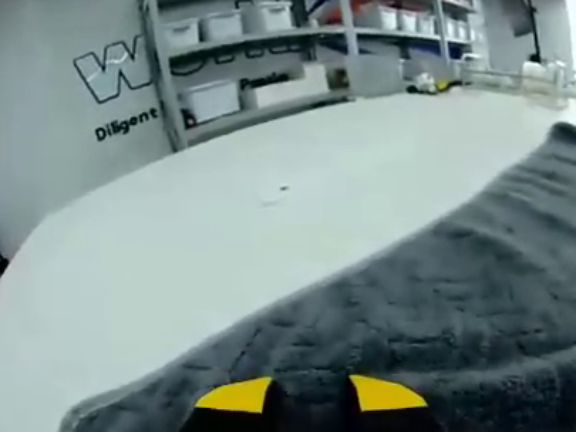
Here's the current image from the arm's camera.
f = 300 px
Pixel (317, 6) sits 2593 millimetres from the camera.
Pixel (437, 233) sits 199 millimetres from the camera.
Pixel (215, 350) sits 145 millimetres from the camera.
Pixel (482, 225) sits 193 millimetres from the camera.
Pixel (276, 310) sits 165 millimetres from the camera.
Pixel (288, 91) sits 2299 millimetres from the camera.
